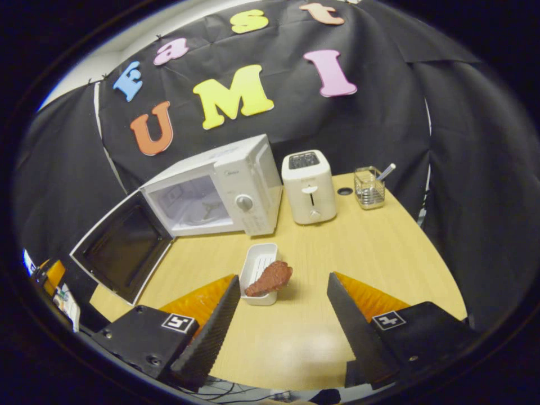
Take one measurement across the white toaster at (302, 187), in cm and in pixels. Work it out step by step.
Physical size: about 12.2 cm
Edge pixels: (286, 191), (332, 182)
Apparent size = sqrt((332 - 286)^2 + (191 - 182)^2) = 47 px
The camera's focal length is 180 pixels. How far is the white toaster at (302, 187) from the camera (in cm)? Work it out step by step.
Distance = focal length * physical size / apparent size = 180 * 12.2 / 47 = 46.7 cm
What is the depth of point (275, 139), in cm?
75.8
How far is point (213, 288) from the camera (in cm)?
11.6
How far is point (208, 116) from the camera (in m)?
0.722
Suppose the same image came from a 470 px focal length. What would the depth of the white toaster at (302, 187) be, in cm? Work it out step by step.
Distance = focal length * physical size / apparent size = 470 * 12.2 / 47 = 122.0 cm
